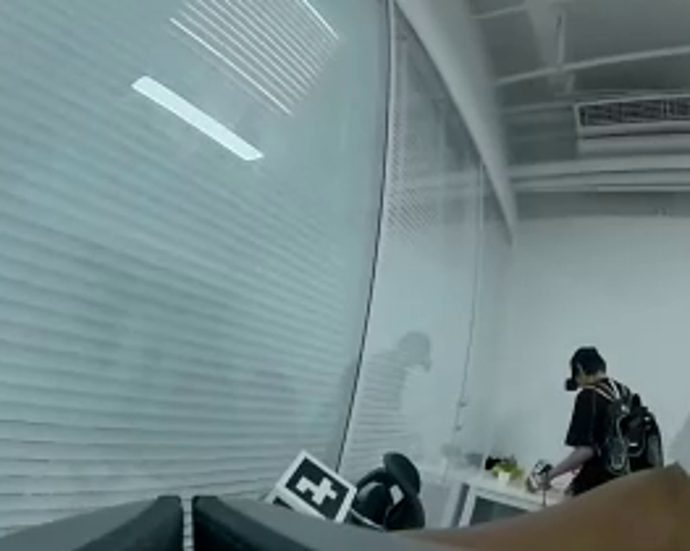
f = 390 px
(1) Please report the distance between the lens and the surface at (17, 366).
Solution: 30.9 cm.
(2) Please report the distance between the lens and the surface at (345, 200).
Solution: 87.9 cm.
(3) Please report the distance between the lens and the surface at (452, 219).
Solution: 157.7 cm.
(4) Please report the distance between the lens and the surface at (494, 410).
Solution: 260.3 cm.
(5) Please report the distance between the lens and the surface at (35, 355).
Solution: 32.8 cm.
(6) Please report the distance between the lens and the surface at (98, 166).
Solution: 39.9 cm.
